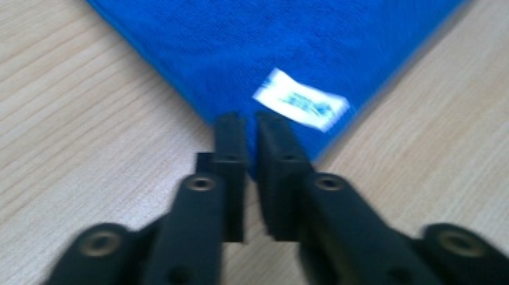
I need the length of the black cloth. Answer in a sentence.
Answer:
This photo doesn't show any black cloth.
real length of the small white label? Answer in a sentence.
Answer:
It's 1.5 inches long.
